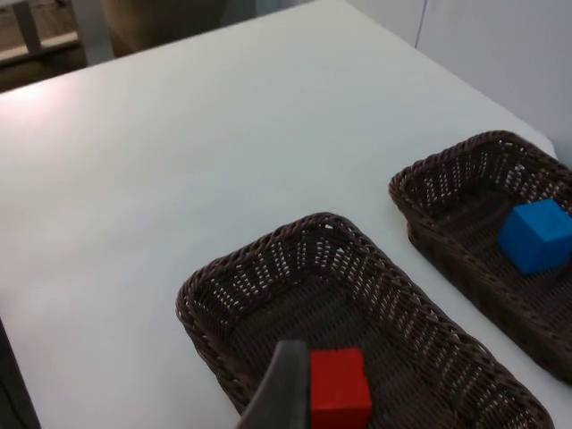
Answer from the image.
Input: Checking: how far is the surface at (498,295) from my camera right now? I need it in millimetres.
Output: 483mm.
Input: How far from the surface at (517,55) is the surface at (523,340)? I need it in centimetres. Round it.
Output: 41cm.
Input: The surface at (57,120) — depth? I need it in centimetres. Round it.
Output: 73cm.
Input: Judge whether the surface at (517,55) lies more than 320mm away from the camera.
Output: Yes.
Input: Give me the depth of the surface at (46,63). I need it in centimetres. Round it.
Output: 223cm.
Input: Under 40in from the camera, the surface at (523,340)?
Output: Yes.
